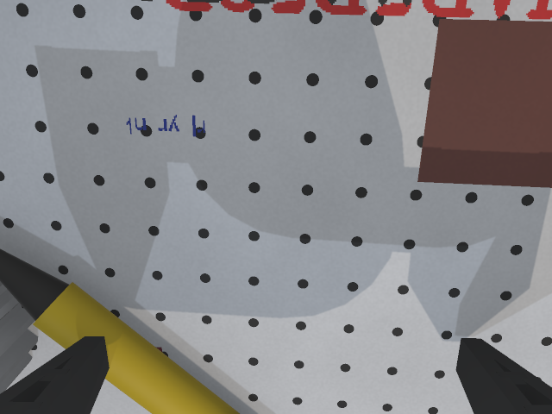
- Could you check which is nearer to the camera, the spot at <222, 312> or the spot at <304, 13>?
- When the spot at <222, 312> and the spot at <304, 13> are compared by distance to the camera, the closer is the spot at <304, 13>.
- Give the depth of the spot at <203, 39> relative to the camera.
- The spot at <203, 39> is at a depth of 8.9 centimeters.
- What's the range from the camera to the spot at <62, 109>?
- The spot at <62, 109> appears at a camera distance of 9.6 centimeters.
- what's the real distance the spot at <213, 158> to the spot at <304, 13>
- The 3D distance between the spot at <213, 158> and the spot at <304, 13> comes to 3.3 centimeters.
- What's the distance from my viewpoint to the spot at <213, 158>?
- Relative to the camera, the spot at <213, 158> sits at a depth of 9.7 centimeters.
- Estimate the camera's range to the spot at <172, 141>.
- The distance between the lens and the spot at <172, 141> is 9.7 centimeters.
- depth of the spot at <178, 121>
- Seen from the camera, the spot at <178, 121> lies at a depth of 9.5 centimeters.
